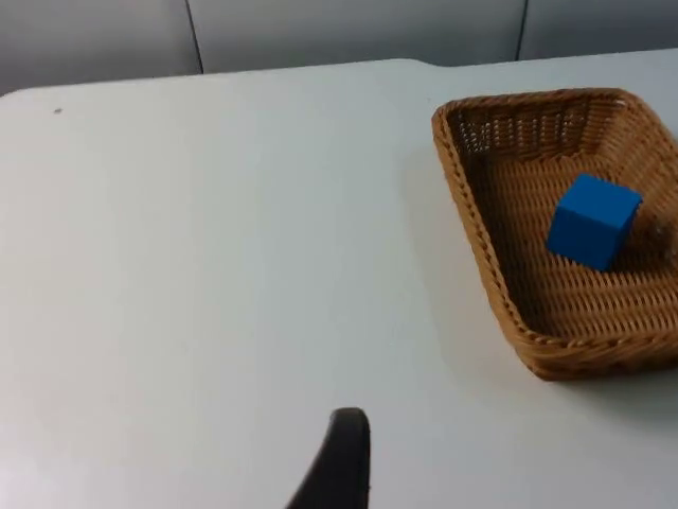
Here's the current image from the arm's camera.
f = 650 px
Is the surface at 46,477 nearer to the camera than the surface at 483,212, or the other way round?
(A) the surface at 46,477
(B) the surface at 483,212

(A)

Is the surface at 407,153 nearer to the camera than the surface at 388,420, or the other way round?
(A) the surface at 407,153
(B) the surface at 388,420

(B)

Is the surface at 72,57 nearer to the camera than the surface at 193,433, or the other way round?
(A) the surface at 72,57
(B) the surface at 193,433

(B)

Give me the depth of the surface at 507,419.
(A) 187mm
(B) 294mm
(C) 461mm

(C)

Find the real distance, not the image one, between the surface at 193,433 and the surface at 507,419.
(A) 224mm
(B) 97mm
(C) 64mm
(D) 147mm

(A)

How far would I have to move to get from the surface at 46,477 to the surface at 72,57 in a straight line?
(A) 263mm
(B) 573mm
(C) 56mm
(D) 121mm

(B)

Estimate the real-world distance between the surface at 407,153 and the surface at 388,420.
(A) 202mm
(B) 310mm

(B)

